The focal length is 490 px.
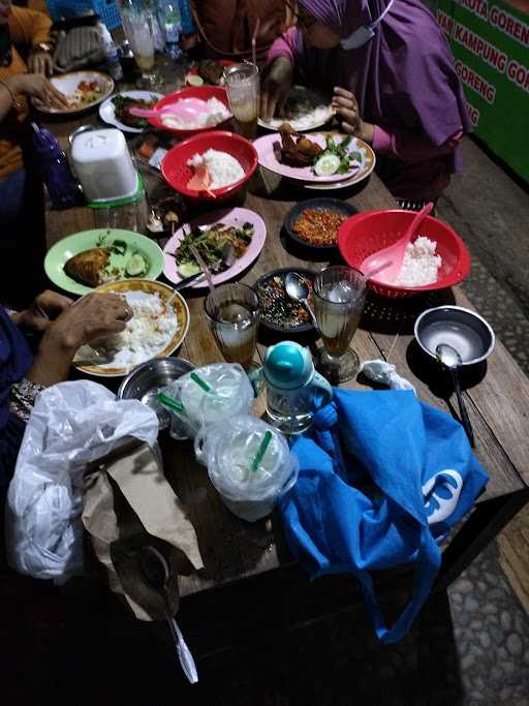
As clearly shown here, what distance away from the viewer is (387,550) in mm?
1181

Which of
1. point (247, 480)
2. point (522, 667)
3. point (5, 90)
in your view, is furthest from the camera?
point (5, 90)

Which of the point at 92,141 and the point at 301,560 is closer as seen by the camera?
the point at 301,560

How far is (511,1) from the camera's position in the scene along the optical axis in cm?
408

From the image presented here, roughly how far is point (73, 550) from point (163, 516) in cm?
30

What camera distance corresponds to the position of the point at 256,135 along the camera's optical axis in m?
2.70

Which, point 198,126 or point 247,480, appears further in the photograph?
point 198,126

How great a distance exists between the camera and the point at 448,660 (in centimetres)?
230

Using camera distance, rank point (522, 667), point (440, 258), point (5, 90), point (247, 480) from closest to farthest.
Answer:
point (247, 480) → point (440, 258) → point (522, 667) → point (5, 90)

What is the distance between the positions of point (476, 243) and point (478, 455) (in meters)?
3.23

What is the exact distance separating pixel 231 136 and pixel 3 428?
169 cm

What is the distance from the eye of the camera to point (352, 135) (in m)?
2.50

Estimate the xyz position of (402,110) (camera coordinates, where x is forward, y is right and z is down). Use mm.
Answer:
(2598, 739, -1300)

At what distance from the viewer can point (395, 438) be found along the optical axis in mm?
1272

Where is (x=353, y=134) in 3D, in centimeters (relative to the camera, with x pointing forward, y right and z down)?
(252, 46, -113)

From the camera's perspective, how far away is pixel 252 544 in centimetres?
132

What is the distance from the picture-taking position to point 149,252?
2.08m

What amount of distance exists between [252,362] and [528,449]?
36.2 inches

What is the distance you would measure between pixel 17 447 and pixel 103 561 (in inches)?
21.1

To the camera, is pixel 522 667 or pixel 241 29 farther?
pixel 241 29

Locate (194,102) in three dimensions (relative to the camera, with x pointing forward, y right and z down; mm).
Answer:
(2770, -398, -1427)

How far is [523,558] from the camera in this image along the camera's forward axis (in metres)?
2.56

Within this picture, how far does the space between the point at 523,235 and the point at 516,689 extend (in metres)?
3.41
